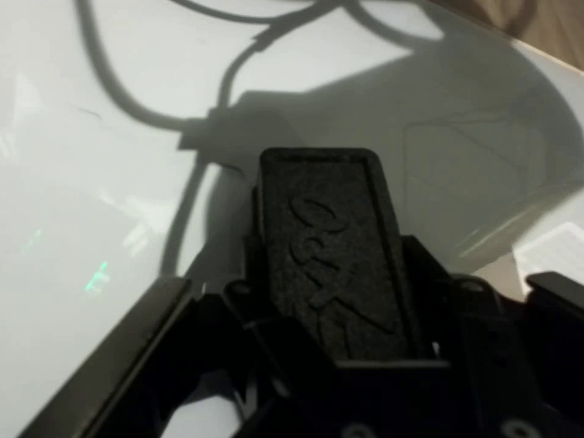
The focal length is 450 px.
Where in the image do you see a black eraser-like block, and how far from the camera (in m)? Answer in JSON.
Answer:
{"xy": [330, 239], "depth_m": 0.147}

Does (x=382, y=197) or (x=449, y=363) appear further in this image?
(x=382, y=197)

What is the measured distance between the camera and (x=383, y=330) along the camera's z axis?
130 mm

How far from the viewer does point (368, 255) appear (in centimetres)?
14.6

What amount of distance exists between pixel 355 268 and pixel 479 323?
4.3cm

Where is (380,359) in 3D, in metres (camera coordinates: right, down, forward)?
(0.024, 0.039, 0.125)

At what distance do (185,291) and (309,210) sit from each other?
56 mm

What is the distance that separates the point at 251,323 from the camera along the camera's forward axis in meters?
0.101

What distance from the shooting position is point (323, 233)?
0.487ft

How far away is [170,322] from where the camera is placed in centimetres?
10.4

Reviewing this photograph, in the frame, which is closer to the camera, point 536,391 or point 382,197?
point 536,391

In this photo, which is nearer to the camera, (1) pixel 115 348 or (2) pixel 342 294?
(1) pixel 115 348

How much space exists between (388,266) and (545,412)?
2.77 inches

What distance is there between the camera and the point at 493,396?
0.081 m

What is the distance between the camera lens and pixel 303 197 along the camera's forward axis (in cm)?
15.8

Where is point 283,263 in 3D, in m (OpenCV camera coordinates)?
(-0.003, 0.014, 0.139)

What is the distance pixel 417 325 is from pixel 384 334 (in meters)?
0.013

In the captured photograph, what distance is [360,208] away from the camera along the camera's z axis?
15.9 cm
